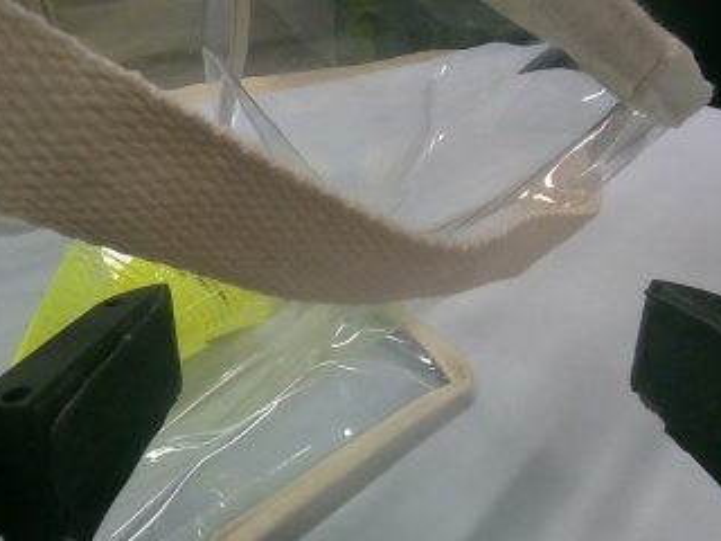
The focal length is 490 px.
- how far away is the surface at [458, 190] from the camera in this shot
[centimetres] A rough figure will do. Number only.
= 36
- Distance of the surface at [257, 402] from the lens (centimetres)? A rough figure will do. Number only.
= 19
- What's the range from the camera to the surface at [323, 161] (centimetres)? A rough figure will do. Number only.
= 39
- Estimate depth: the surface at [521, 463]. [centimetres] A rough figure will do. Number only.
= 18
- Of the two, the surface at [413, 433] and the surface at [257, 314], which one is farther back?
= surface at [257, 314]
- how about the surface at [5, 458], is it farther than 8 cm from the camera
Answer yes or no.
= no
